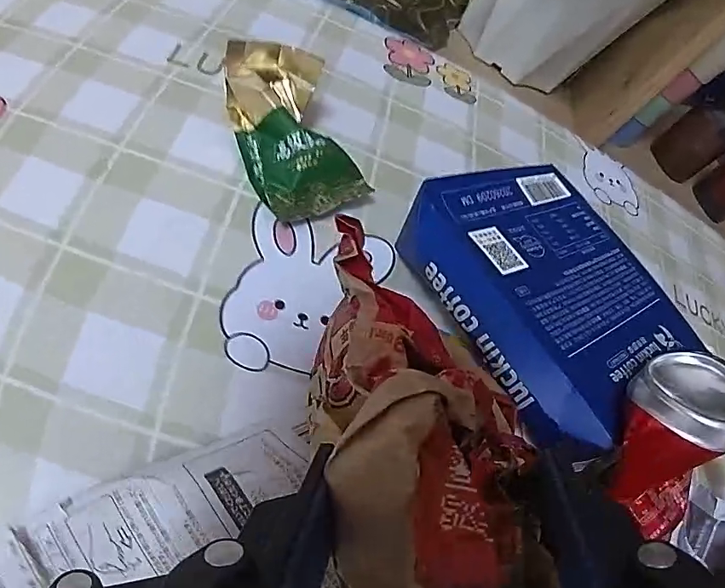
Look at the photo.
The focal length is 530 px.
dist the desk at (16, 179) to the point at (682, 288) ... 48 centimeters
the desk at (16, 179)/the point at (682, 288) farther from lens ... The point at (682, 288)
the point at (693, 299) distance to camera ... 39 centimeters
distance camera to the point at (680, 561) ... 6 centimeters
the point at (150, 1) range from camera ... 29 centimeters
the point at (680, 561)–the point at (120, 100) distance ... 29 centimeters
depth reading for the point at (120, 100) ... 25 centimeters
